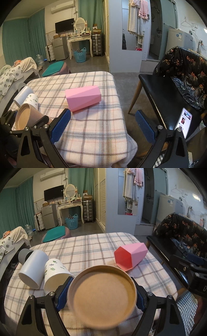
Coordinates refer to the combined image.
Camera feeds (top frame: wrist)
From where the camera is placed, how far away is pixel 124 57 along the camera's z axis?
1290 mm

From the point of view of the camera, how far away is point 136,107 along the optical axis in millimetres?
851

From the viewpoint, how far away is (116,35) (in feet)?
3.453

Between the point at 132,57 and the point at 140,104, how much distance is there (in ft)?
2.807

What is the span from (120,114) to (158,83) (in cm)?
39.4

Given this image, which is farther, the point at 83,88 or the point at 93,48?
the point at 93,48

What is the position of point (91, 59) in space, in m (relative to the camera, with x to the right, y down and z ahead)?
(-0.348, -0.792, 2.178)

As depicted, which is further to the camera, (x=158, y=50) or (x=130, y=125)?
(x=158, y=50)

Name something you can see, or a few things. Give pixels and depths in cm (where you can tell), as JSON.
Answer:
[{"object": "black chair", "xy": [167, 98], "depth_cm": 32.7}, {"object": "phone", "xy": [183, 123]}]

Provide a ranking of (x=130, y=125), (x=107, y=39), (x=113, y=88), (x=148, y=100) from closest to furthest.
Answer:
(x=113, y=88) → (x=130, y=125) → (x=148, y=100) → (x=107, y=39)

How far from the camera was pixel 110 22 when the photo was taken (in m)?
0.912

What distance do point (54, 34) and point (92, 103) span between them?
2.898 m

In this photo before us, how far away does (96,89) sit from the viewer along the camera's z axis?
22.5 cm

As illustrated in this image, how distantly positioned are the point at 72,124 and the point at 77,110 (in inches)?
1.94

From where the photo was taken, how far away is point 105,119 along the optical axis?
0.662ft

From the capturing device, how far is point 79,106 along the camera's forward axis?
0.205 metres

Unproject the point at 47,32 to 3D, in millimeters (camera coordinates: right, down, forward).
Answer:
(-2166, -2131, 1935)

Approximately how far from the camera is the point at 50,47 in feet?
6.640
